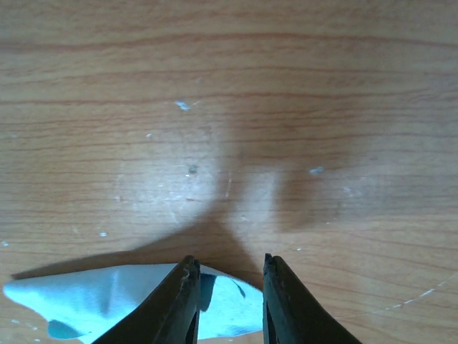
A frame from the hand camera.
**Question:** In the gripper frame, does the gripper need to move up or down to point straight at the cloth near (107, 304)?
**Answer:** down

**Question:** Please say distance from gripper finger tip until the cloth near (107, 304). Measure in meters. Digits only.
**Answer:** 0.081

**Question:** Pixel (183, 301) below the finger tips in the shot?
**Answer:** yes

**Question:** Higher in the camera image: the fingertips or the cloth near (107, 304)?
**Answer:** the fingertips

